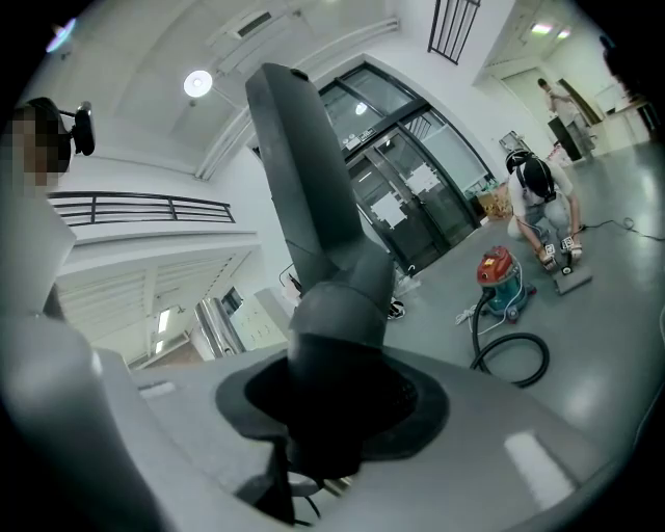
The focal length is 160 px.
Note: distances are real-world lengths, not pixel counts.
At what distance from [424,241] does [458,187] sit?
121.5 centimetres

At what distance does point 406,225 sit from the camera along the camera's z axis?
260.7 centimetres

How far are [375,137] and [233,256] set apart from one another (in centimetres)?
382.8

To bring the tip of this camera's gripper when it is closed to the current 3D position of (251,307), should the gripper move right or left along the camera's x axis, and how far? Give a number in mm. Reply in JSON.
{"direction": "left", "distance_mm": 1617}

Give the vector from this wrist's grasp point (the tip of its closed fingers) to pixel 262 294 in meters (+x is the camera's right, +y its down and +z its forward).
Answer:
(-1.425, 0.496, 2.870)

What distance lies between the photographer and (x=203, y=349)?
4.407 meters

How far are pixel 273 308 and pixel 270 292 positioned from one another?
0.362 m

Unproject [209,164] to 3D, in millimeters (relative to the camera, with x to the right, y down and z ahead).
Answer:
(-2915, -2416, 2714)

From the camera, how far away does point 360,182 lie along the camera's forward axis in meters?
2.672

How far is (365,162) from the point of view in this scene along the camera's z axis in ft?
8.438

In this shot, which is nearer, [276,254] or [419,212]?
[419,212]

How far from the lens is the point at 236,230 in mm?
2557

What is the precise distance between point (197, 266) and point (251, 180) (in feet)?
6.845

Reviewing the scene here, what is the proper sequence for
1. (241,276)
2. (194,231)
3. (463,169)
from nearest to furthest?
(194,231), (463,169), (241,276)

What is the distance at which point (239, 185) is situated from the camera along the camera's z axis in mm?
2984

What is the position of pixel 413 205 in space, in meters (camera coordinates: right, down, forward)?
(1.416, -1.108, 2.512)

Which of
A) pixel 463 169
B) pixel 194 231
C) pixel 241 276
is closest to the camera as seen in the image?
pixel 194 231

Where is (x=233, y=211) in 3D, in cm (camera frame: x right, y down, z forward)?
(-229.6, -128.3, 312.7)

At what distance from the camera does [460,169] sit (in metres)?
2.191

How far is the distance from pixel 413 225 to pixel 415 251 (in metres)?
0.470

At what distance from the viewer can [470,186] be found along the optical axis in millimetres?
2214

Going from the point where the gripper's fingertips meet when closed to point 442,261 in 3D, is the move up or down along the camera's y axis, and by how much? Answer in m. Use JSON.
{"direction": "up", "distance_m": 0.156}

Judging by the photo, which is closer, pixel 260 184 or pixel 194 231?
pixel 194 231

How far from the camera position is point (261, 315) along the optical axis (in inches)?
111.92

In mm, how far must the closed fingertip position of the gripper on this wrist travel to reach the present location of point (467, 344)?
1317

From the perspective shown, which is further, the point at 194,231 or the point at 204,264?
the point at 204,264

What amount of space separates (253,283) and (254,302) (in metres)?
0.622
